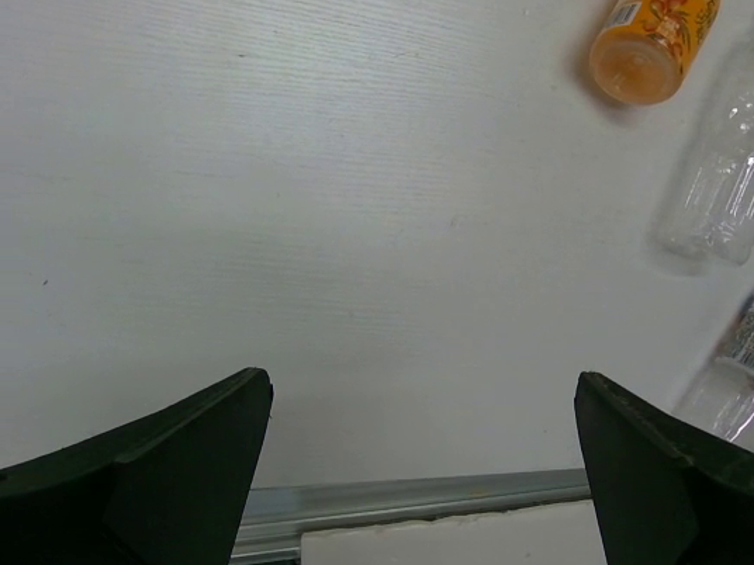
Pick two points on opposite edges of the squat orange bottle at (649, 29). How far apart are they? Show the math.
Physical span ≈ 5.9 cm
Edges: (613, 10), (695, 53)
Span in the image = √((695 - 613)² + (53 - 10)²) = 93 px
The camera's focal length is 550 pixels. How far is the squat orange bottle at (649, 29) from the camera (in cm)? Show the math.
Depth = focal length × physical span / span in the image = 550 × 5.9 / 93 = 34.9 cm
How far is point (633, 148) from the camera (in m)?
0.426
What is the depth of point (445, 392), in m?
0.428
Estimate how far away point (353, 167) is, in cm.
37.1
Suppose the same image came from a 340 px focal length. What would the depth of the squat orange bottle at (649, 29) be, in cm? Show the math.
Depth = focal length × physical span / span in the image = 340 × 5.9 / 93 = 21.6 cm
